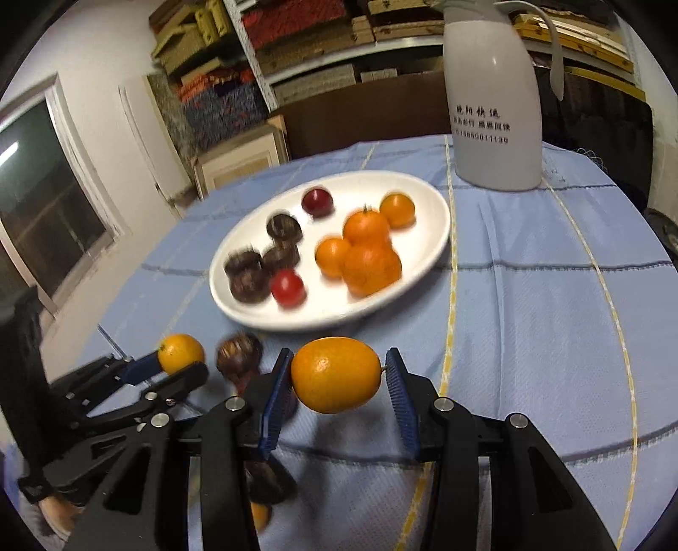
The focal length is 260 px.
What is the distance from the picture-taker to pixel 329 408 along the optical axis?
0.338ft

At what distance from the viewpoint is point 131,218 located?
1001 mm

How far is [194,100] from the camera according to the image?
105.0 cm

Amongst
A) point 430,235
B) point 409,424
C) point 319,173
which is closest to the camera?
point 409,424

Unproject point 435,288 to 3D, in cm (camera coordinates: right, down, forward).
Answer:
(7.8, 0.0, 20.8)

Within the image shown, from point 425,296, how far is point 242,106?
56.28 inches

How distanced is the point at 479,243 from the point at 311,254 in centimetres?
17.6

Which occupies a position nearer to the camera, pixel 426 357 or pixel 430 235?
pixel 426 357

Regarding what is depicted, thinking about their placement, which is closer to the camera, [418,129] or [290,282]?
[290,282]

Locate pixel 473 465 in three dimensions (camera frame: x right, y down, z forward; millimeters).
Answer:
(33, 44, 48)

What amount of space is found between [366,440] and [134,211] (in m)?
1.491

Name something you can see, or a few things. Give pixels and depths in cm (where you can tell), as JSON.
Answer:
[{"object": "white plate", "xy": [428, 250]}, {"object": "oval orange fruit", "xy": [337, 375], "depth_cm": 10.1}, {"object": "white jug", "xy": [493, 106], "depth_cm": 20.9}, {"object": "dark fruit", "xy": [262, 479], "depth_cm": 11.0}]

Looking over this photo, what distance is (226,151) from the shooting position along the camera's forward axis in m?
1.146

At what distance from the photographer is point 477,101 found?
0.218m

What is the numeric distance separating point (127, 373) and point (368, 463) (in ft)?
0.589

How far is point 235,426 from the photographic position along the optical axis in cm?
6.6

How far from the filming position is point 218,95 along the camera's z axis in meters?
1.038

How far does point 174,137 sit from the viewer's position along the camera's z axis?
1.113 metres
